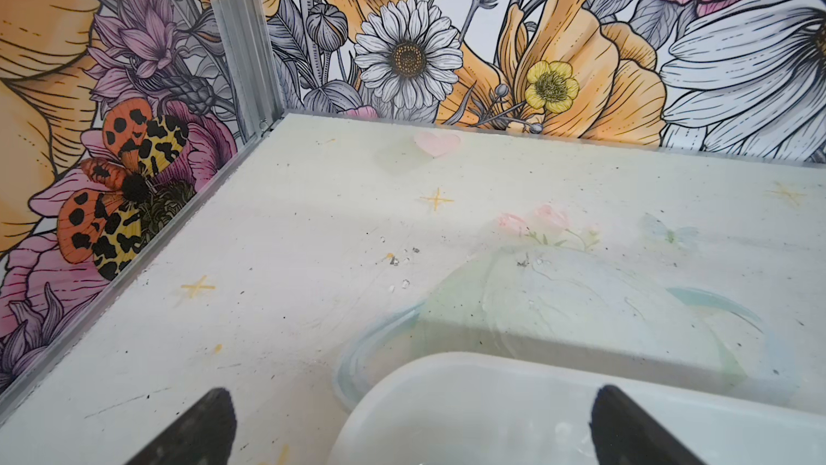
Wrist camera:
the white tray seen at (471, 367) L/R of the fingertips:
right
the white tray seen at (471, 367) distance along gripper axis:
4.3 centimetres
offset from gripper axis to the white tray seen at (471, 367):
2.4 centimetres to the right, 3.5 centimetres down
